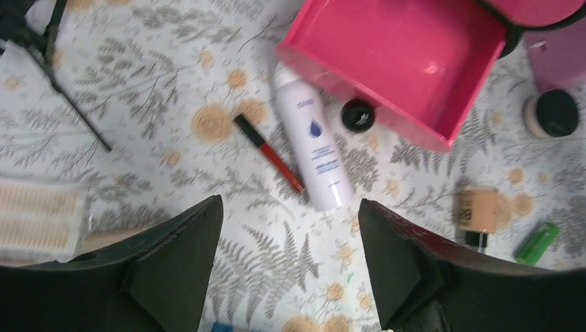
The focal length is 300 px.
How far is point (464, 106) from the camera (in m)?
0.27
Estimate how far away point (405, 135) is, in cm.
28.2
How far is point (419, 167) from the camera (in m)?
0.36
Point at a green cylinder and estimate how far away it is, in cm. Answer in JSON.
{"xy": [530, 254], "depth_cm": 36.7}
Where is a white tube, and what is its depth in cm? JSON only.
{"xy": [320, 162], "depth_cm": 28.4}
